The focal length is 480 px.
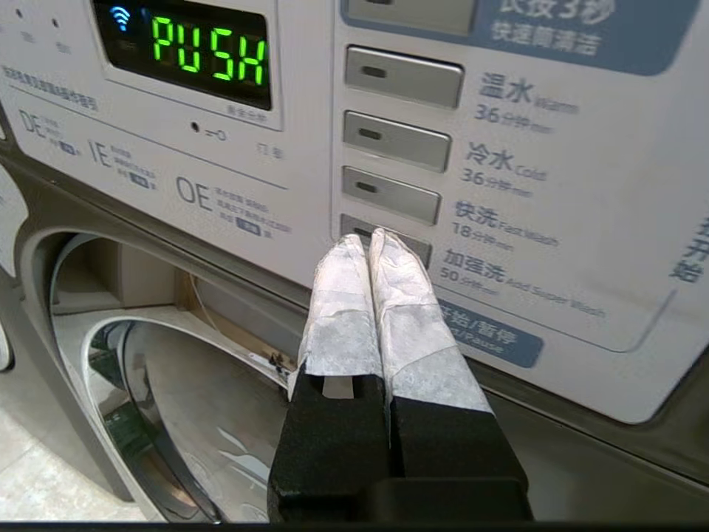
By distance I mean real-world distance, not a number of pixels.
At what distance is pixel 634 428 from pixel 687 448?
0.52 inches

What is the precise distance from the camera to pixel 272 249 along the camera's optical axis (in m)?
0.170

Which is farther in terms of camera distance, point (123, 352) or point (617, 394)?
point (123, 352)

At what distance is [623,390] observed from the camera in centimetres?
13.2

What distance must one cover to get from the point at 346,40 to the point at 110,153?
0.410 ft

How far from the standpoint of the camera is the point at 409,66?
0.108 meters

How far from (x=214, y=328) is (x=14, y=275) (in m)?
0.250

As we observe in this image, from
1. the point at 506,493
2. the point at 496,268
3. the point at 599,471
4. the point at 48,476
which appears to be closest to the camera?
the point at 506,493

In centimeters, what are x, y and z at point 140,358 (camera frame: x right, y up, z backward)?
(-21.1, -9.1, -45.8)

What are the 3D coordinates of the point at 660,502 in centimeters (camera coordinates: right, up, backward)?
(9.5, -7.4, -15.2)

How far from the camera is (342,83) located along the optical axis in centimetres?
11.9

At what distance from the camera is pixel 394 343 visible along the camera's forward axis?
90 millimetres

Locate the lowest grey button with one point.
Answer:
[414, 247]

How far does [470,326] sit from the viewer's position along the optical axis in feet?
0.476

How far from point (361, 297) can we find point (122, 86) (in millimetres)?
123

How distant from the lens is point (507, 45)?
0.316ft

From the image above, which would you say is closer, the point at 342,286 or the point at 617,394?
the point at 342,286

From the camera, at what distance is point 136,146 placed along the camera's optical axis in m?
0.177
